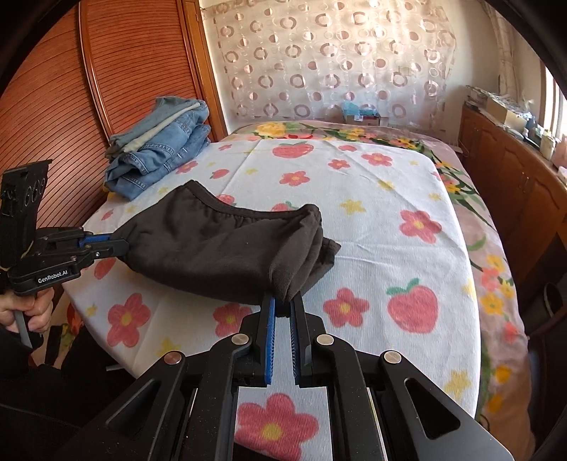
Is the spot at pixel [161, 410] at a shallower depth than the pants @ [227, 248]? yes
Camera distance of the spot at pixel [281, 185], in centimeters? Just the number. 31.4
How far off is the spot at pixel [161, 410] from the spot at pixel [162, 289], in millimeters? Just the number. 189
